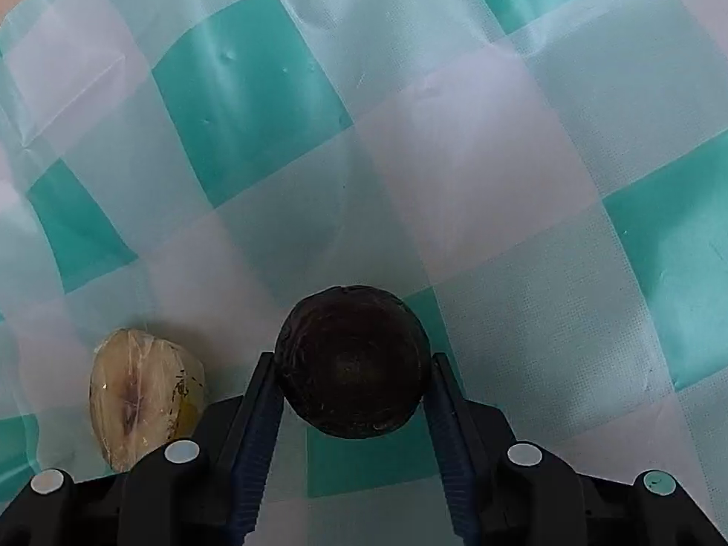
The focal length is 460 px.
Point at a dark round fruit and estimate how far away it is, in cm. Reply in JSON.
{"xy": [351, 350], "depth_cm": 11.0}
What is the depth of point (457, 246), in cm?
13.5
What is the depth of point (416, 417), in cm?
13.0
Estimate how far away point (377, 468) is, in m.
0.13
